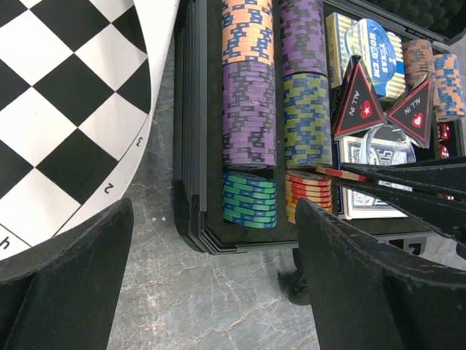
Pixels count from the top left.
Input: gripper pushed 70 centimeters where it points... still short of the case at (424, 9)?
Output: No.
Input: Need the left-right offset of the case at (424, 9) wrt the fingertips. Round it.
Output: Should be 23 centimeters right.
